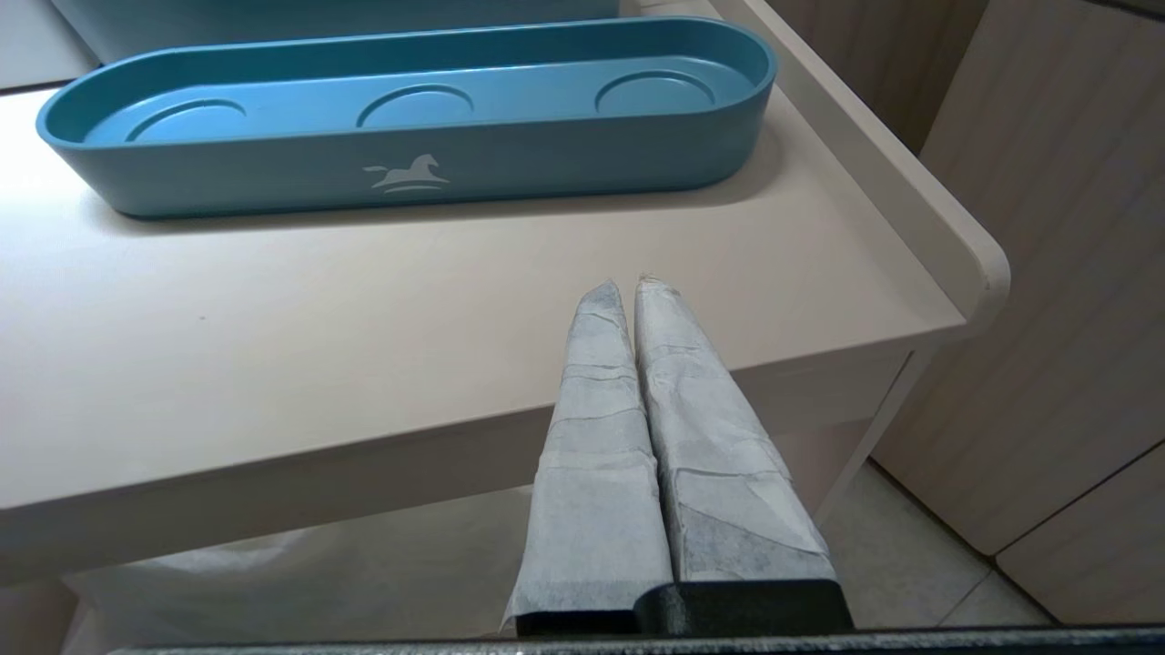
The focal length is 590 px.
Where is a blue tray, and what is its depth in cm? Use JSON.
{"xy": [398, 110], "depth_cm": 33.8}
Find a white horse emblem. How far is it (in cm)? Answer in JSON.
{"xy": [402, 180], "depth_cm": 30.1}
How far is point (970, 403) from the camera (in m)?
0.779
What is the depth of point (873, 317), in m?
0.249
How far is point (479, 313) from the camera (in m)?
0.265
